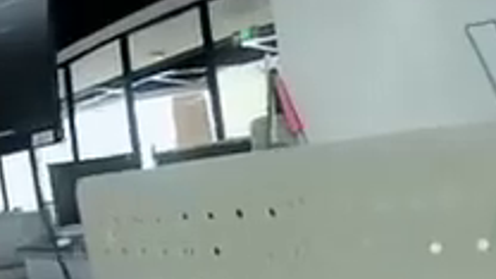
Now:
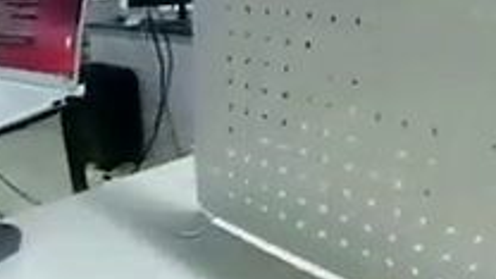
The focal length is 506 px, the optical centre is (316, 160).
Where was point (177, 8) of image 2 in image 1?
hidden
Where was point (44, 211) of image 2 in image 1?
out of view
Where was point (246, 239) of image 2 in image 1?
out of view
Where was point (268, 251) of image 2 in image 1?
out of view
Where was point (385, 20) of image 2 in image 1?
out of view
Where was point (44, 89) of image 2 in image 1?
out of view
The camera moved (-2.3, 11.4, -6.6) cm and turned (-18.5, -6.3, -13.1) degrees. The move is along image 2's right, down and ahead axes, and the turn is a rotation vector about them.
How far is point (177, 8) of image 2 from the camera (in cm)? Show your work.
Match in image 1: hidden, so can't triangulate
Estimated depth ≈ 285.7 cm
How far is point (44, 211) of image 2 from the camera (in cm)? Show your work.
Match in image 1: out of view, so can't triangulate
Estimated depth ≈ 59.4 cm
